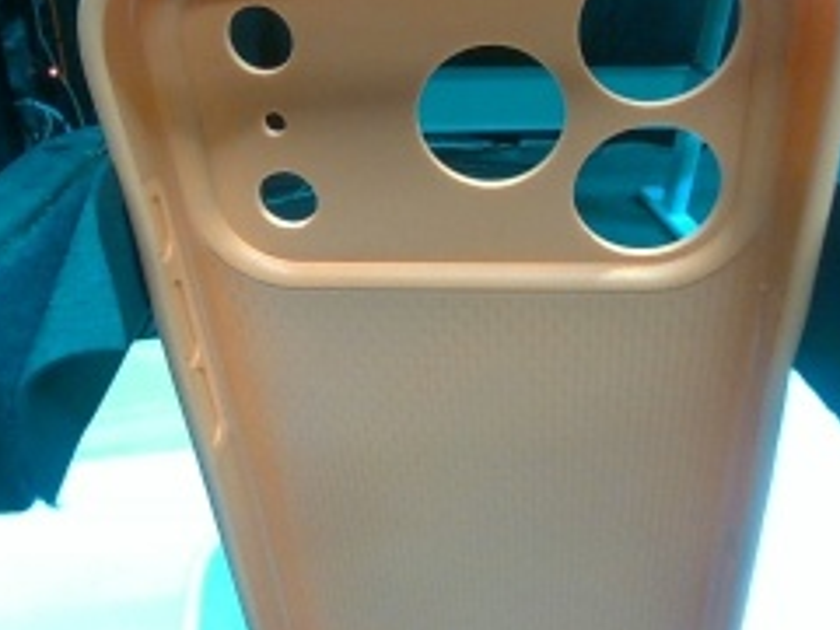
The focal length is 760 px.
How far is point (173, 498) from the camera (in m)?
0.281
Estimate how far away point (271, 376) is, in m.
0.096
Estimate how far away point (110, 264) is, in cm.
8.6
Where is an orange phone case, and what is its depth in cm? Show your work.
Pixel: (477, 323)
Edges: (141, 250), (817, 250)
Span in pixels = 817 − 141 = 676 px
Actual span ≈ 7.5 cm
Depth = focal length × actual span / span in pixels = 760 × 7.5 / 676 = 8.4 cm
